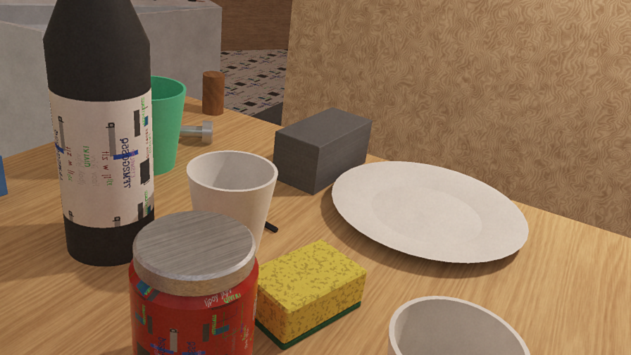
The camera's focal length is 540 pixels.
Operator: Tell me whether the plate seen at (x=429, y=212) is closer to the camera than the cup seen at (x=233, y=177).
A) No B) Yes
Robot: A
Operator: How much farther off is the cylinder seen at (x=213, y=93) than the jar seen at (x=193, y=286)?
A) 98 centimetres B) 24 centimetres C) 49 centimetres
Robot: C
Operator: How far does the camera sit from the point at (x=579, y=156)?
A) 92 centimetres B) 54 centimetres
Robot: A
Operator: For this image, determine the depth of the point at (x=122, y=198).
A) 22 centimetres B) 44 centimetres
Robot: B
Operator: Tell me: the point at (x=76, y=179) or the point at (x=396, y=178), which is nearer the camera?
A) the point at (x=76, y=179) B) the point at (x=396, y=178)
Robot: A
